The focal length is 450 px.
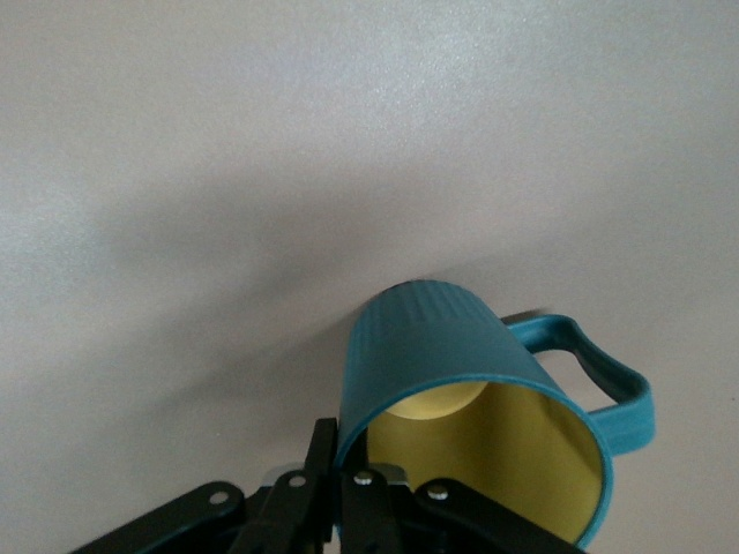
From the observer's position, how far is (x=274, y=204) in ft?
0.664

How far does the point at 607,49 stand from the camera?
18.8cm

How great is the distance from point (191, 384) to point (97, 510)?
101 mm

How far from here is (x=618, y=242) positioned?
21.4cm

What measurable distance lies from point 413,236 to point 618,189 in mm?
97

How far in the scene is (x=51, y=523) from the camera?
0.250 meters

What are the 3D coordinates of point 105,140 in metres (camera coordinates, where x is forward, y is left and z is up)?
(0.191, 0.115, 0.060)

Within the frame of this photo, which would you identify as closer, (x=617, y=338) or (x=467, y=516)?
(x=467, y=516)

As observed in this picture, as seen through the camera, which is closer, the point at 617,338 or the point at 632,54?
the point at 632,54

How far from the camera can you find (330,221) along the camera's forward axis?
20.5cm

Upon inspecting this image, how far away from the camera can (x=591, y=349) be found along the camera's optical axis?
18.7cm

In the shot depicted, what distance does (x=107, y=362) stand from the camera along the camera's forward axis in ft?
0.730

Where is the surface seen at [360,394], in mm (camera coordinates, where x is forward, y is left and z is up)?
(142, 4, -37)

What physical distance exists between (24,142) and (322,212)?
13.1cm

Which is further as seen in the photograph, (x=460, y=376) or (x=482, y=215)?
(x=482, y=215)

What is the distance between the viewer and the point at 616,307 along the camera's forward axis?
224 mm

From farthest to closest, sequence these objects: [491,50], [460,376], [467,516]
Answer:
[491,50] > [460,376] > [467,516]

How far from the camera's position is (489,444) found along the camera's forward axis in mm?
201

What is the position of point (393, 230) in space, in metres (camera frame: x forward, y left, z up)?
(0.208, -0.010, 0.023)

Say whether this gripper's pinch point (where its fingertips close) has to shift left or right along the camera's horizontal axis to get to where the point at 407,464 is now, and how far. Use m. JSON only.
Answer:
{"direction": "right", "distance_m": 0.026}

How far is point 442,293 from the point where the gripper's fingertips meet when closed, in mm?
74

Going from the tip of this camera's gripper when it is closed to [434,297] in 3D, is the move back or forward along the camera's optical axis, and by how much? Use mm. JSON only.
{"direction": "forward", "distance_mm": 27}

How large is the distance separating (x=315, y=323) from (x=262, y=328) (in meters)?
0.026

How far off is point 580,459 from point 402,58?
0.169 meters

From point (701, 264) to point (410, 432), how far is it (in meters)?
0.166

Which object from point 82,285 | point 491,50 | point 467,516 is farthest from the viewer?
point 82,285

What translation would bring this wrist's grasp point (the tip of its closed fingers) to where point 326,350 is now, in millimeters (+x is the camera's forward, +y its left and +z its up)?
(61, 12, 24)
